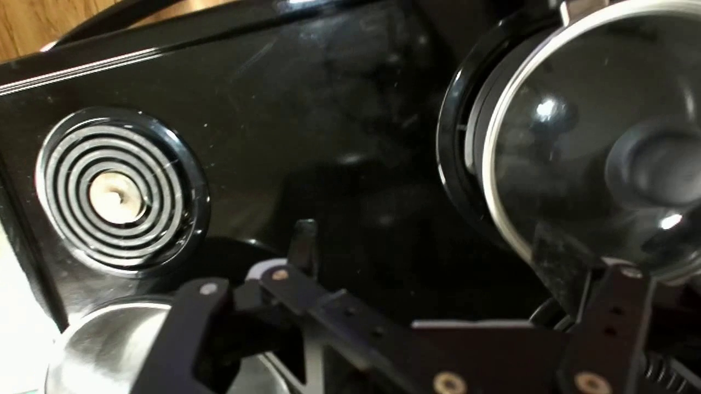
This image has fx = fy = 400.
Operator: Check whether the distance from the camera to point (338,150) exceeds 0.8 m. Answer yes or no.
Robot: No
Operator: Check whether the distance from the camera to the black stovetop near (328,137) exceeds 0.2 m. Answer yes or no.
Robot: Yes
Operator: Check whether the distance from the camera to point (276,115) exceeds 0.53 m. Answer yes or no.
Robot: No
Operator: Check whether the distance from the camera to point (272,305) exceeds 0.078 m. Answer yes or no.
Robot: Yes
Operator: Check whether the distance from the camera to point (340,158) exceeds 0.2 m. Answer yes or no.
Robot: Yes
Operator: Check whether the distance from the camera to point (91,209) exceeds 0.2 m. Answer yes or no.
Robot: Yes
